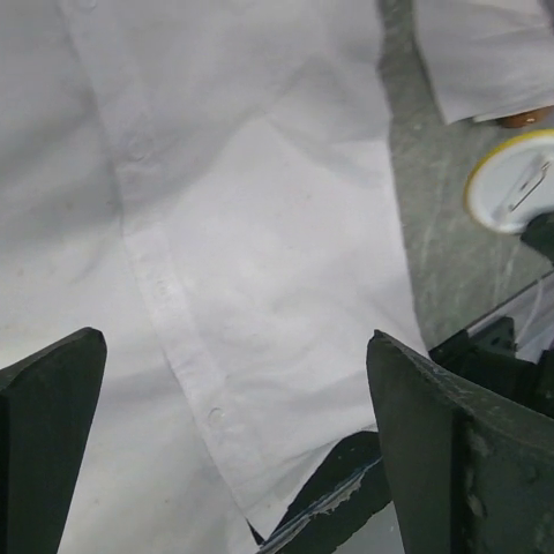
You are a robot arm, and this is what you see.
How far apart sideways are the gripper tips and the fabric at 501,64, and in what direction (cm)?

right: 22.1 centimeters

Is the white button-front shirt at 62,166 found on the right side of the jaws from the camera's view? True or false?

false

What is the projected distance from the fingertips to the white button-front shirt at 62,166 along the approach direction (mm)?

122 millimeters

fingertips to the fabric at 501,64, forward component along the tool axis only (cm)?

34.3 centimeters

